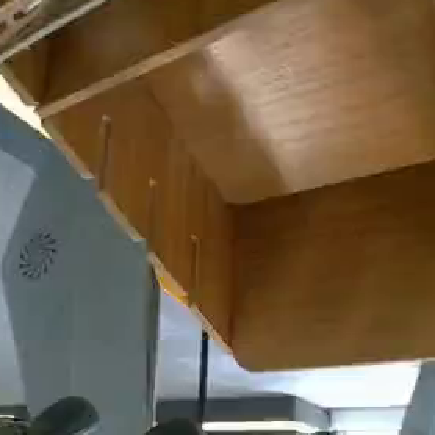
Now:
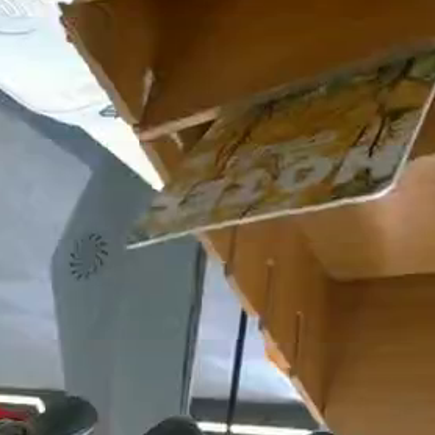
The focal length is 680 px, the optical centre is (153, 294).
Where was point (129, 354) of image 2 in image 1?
[85, 352]
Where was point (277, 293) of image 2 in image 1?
[164, 214]
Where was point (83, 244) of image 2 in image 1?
[31, 246]
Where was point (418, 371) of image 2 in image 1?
[322, 288]
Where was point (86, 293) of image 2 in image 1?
[37, 294]
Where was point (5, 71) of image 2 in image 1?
out of view
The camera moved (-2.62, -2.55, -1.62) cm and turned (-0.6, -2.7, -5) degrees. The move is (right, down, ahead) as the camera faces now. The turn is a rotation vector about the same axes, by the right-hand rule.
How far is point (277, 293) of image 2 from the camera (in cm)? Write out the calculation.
Same point in image 1: (164, 214)
Lens distortion: small
Without the rotation = (164, 214) rotated by (0.6, 2.7, 5) degrees = (203, 209)
Shift in y = 209 − 293 = -84 px
Pixels from centre = 209 − 294 = -85 px
Depth = (focal length × move down − pixels from centre × move ahead) ÷ shift = (680 × (-2.55) − (-85) × (-1.62)) ÷ (-84) = (-1734 − 137.7) ÷ (-84) = -1871.7 ÷ (-84) = 22.3 cm
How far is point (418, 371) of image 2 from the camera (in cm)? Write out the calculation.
Same point in image 1: (322, 288)
Lens distortion: small
Without the rotation = (322, 288) rotated by (0.6, 2.7, 5) degrees = (357, 297)
Shift in y = 297 − 371 = -74 px
Pixels from centre = 297 − 294 = 3 px
Depth = (focal length × move down − pixels from centre × move ahead) ÷ shift = (680 × (-2.55) − 3 × (-1.62)) ÷ (-74) = (-1734 − (-4.86)) ÷ (-74) = -1729.14 ÷ (-74) = 23.4 cm
